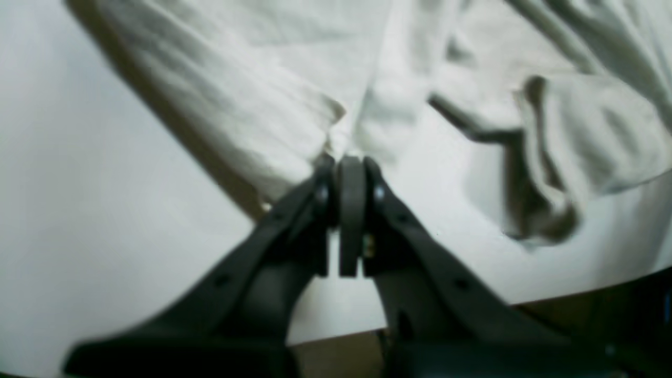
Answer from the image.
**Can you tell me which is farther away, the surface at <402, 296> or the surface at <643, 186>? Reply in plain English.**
It would be the surface at <643, 186>.

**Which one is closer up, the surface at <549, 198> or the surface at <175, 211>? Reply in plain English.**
The surface at <175, 211> is nearer.

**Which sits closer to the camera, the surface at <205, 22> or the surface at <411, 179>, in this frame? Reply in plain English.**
Pretty sure it's the surface at <205, 22>.

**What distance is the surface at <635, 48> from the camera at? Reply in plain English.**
The surface at <635, 48> sits about 20.5 cm away.

